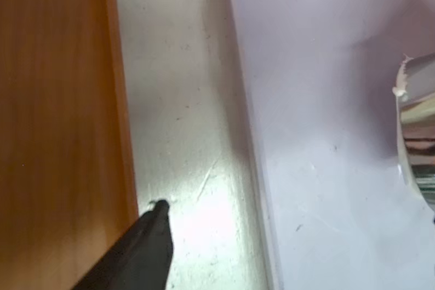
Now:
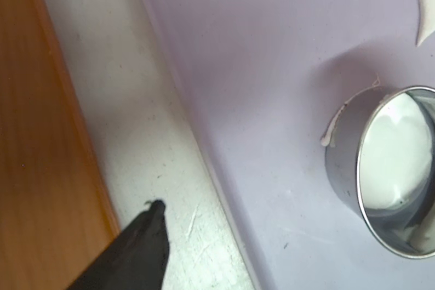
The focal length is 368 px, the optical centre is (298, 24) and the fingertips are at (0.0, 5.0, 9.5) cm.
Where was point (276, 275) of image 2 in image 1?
[283, 260]
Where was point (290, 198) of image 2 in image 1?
[312, 174]
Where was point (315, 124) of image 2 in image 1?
[349, 100]
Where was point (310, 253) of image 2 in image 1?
[320, 241]
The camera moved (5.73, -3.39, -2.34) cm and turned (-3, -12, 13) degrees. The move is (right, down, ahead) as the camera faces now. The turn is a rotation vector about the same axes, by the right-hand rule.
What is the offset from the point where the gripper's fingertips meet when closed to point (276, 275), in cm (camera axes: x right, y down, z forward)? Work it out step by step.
Match in image 1: (283, 260)
Lens distortion: small
With the camera's turn undone = (283, 260) rotated by (3, 12, -13) degrees = (411, 229)
Parallax in x = 411 - 276 = 135 px
Pixels from centre = 411 - 298 = 113 px
Depth = (focal length * move right - pixels from centre * move ahead) / parallax = (368 * 5.73 - 113 * (-2.34)) / 135 = (2108.64 - (-264.42)) / 135 = 2373.06 / 135 = 17.6 cm
Right of the camera: about -1.1 cm
Down from the camera: about 11.2 cm
From the fingertips = (right, down, depth) - fingertips = (-1.1, 11.2, 17.6) - (0.0, 5.0, 9.5) = (-1.1, 6.2, 8.1) cm
Between the fingers? no
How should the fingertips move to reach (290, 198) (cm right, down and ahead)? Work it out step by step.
Match in image 1: (312, 174)
Lens distortion: small
With the camera's turn undone = (312, 174) rotated by (3, 12, -13) degrees = (422, 142)
Parallax in x = 422 - 290 = 132 px
Pixels from centre = 422 - 298 = 124 px
Depth = (focal length * move right - pixels from centre * move ahead) / parallax = (368 * 5.73 - 124 * (-2.34)) / 132 = (2108.64 - (-290.16)) / 132 = 2398.8 / 132 = 18.2 cm
Right of the camera: about -0.4 cm
Down from the camera: about 8.0 cm
From the fingertips = (right, down, depth) - fingertips = (-0.4, 8.0, 18.2) - (0.0, 5.0, 9.5) = (-0.4, 3.0, 8.7) cm
Between the fingers? no
